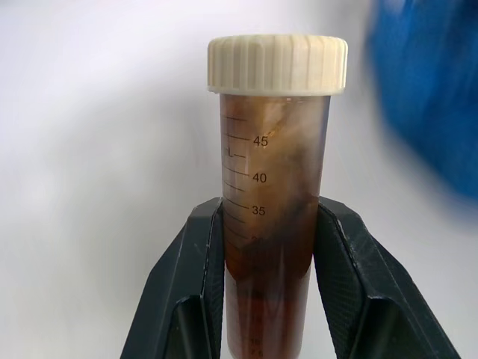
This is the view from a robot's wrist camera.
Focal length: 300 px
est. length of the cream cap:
33 mm
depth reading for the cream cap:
64 mm
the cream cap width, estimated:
13 mm
